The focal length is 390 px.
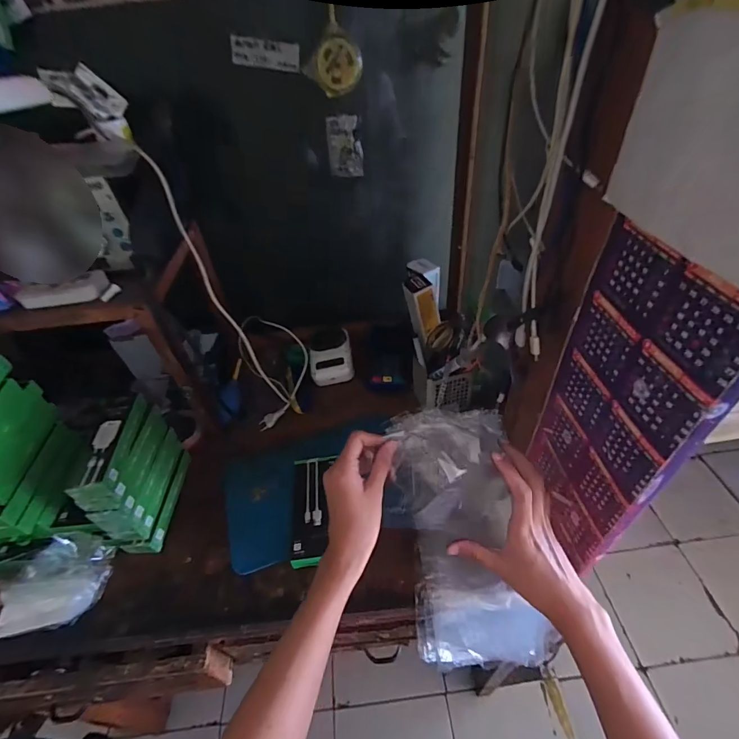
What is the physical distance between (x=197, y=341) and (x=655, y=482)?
0.723 meters

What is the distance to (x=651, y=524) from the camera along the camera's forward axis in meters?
1.287

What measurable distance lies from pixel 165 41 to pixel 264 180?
28.4 cm

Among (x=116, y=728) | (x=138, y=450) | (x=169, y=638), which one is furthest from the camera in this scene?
(x=116, y=728)

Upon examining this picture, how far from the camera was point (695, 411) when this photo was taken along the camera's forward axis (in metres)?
0.253

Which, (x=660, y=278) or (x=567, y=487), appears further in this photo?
(x=567, y=487)

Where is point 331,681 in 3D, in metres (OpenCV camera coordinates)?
(-0.100, 0.820, 1.024)

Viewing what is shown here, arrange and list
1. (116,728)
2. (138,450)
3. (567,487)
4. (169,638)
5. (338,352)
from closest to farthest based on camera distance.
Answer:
(567,487), (169,638), (138,450), (338,352), (116,728)

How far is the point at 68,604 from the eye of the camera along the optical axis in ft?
1.583

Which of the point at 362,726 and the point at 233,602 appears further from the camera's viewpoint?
the point at 362,726

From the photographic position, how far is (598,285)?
331 mm

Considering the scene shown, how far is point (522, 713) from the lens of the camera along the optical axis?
93.9cm

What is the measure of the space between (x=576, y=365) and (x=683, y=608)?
4.215 ft

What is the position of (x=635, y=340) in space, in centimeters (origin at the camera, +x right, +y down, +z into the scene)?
(20.1, -2.2, 29.5)

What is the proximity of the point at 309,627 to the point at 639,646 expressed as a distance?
1253 millimetres

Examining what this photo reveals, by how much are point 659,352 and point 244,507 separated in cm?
56.0

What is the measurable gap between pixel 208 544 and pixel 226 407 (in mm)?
234

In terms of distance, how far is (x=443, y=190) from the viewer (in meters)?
0.694

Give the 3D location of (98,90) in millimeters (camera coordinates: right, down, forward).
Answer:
(-380, -391, 545)

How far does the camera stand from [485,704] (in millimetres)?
966

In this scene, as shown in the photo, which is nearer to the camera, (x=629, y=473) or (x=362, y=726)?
(x=629, y=473)

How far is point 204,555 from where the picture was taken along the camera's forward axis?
0.548 meters

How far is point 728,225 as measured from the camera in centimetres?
21.1
